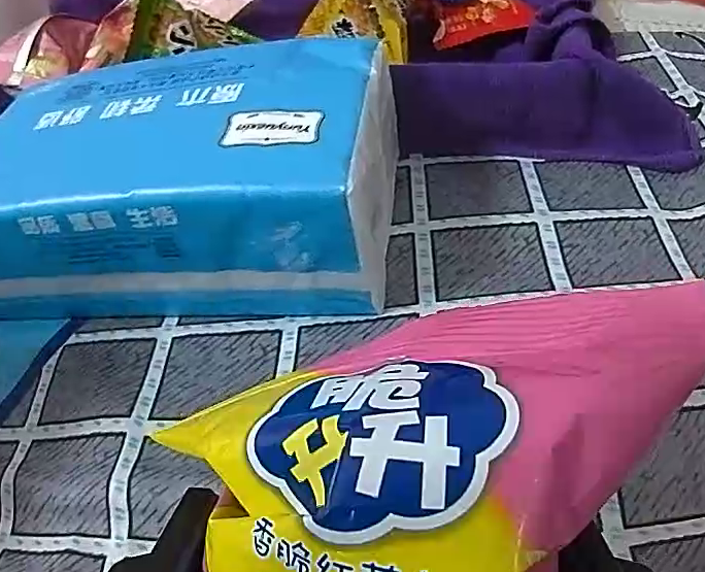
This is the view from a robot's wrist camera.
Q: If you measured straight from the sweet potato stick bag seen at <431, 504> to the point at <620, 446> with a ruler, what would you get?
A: Just about 29 mm.
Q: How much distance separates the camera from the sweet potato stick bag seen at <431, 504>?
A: I'd say 80 mm.
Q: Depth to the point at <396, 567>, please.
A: 79 mm, roughly.
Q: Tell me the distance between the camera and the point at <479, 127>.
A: Looks like 236 mm.
